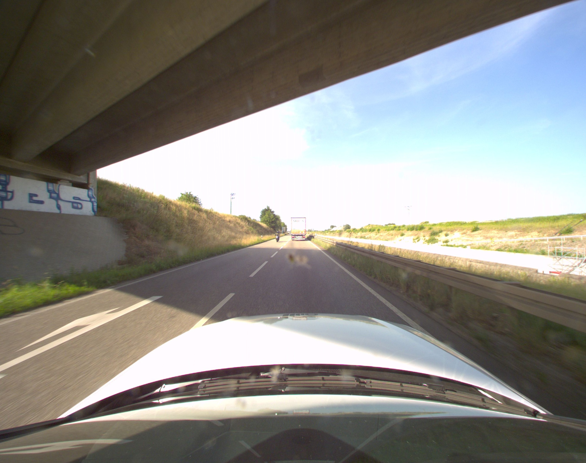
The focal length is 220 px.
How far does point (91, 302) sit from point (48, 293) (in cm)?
123

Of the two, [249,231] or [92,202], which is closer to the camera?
[92,202]

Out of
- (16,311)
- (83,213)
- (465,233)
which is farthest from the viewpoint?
(465,233)

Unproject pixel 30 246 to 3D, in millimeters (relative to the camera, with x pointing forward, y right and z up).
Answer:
(8283, -10086, -613)

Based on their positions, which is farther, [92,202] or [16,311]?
[92,202]

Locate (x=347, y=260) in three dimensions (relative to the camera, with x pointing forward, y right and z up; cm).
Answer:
(1105, 253, -152)

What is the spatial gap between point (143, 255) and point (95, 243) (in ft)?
7.02

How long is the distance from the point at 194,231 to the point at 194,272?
44.1 ft

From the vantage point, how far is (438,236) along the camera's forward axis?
7294cm

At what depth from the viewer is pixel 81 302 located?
5.01 m

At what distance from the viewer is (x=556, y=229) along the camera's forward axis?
148 feet

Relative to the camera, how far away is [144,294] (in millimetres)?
5639

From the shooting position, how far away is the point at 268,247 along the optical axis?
22881 mm

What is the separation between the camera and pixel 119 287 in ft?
21.2

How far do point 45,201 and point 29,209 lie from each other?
88cm

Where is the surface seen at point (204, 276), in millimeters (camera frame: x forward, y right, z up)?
(7817, -3289, -1625)

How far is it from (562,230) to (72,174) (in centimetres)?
7227

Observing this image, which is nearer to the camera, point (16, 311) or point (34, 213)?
point (16, 311)

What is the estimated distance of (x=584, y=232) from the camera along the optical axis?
40.2 meters

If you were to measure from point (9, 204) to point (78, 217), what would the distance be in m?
2.57

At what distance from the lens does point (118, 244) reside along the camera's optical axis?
12.1 meters

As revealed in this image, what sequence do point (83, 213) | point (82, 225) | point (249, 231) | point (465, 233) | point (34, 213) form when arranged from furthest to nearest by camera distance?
point (465, 233) > point (249, 231) > point (83, 213) > point (82, 225) > point (34, 213)

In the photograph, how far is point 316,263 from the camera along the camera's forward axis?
10.4m
